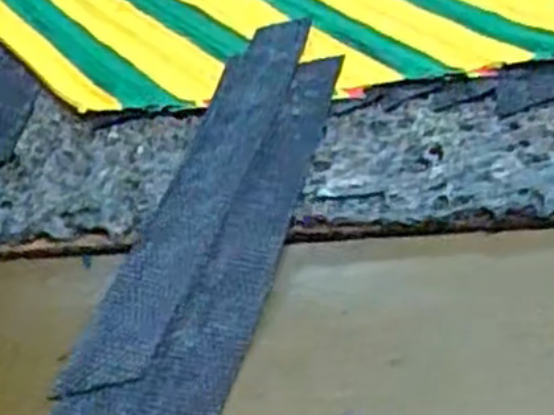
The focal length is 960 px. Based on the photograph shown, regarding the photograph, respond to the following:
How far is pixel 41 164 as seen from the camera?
1.296 feet

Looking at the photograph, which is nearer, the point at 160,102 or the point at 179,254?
the point at 179,254

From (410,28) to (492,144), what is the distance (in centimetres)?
10.4

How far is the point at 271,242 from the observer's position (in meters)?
0.352

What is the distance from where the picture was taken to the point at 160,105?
1.379 ft

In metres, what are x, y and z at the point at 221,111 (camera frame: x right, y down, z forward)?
(-0.024, -0.041, 0.408)

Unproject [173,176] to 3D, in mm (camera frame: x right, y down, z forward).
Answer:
(-41, -12, 380)

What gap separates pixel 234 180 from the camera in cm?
37.2

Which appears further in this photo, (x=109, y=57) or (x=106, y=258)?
(x=109, y=57)

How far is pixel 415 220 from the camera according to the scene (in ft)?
1.161

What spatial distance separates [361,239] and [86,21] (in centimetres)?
22.7

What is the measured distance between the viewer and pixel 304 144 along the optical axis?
0.387 m

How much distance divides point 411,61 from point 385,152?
67mm

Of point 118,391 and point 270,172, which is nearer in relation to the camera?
point 118,391

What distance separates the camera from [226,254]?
34.8cm

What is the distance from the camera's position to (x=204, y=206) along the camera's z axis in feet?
1.189

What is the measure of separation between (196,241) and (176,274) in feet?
0.052

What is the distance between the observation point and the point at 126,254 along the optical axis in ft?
1.168

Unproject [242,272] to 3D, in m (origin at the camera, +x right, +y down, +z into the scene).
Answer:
(-0.012, 0.023, 0.342)

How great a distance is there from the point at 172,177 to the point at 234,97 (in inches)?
2.12

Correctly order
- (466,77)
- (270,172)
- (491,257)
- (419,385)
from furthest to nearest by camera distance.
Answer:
(466,77) > (270,172) > (491,257) > (419,385)

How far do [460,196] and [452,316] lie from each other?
60mm

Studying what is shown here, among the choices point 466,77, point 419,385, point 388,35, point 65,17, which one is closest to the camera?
point 419,385
